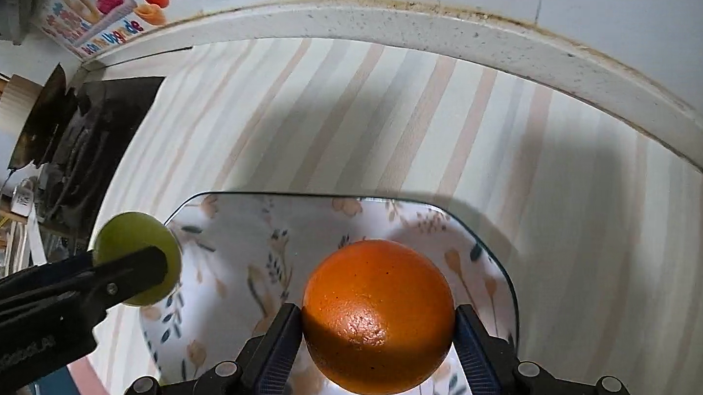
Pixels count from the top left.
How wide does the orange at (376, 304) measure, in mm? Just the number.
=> 54
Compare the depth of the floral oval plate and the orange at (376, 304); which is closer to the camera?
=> orange
